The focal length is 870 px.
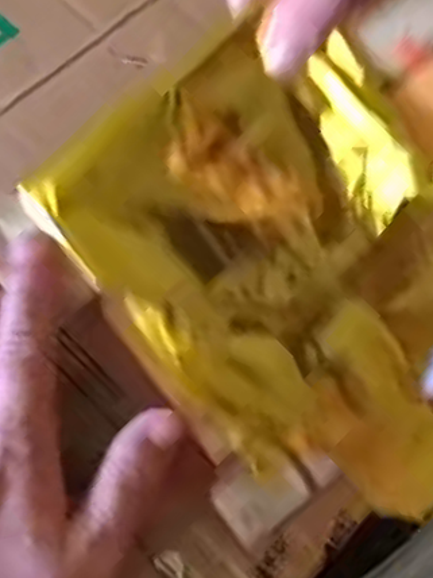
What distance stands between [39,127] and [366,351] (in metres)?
0.19

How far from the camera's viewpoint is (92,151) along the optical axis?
33.7 centimetres

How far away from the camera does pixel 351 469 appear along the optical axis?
0.34 meters

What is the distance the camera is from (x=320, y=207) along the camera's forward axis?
1.126 ft

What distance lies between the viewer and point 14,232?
34.5cm

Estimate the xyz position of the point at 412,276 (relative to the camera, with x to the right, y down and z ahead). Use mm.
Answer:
(78, -5, 343)

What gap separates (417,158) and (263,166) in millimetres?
61

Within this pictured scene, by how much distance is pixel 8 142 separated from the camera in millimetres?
416

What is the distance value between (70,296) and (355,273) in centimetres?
11.1

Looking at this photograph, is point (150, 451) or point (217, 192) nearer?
point (150, 451)

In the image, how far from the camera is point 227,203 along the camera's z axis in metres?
0.34

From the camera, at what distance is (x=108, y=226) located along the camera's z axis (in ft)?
1.11

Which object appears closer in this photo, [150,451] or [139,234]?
[150,451]

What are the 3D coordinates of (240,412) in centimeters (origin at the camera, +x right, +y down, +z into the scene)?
(1.0, 4.8, 34.0)

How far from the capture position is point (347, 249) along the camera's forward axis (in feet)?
1.13

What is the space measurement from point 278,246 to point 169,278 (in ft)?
0.15

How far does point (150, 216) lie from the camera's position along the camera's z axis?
34.1 centimetres

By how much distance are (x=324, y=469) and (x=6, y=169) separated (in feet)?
0.66

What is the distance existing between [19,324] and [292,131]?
12.6 cm

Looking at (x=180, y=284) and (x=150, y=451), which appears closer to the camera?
(x=150, y=451)

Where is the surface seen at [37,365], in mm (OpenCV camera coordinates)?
(-64, 27, 318)
